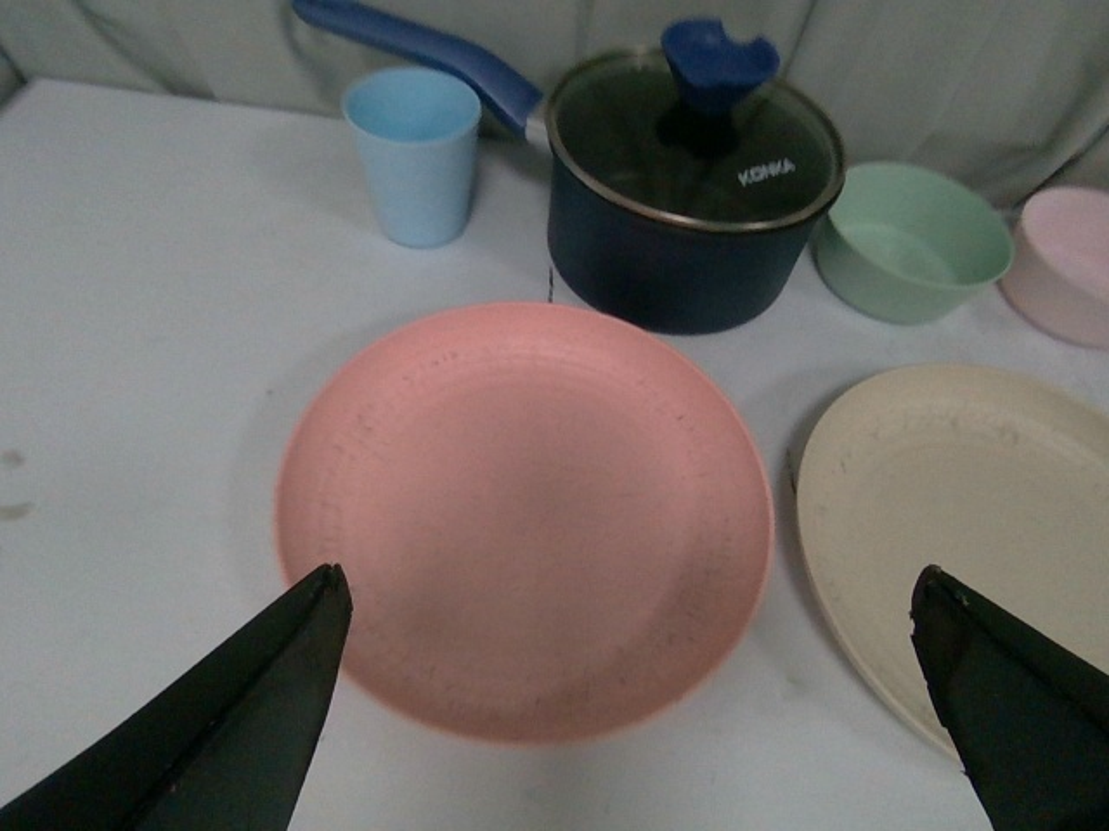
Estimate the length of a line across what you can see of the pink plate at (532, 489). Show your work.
Actual span: about 21.8 cm
Edge pixels: (406, 325), (650, 714)
Span in the image = sqrt((650 - 406)^2 + (714 - 325)^2) = 459 px
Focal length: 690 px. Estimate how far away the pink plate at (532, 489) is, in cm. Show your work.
Distance from the camera = focal length * actual span / span in the image = 690 * 21.8 / 459 = 32.8 cm
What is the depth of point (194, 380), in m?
0.367
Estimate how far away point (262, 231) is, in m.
0.433
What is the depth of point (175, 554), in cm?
31.2
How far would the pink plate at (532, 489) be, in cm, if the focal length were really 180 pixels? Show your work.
Distance from the camera = focal length * actual span / span in the image = 180 * 21.8 / 459 = 8.5 cm
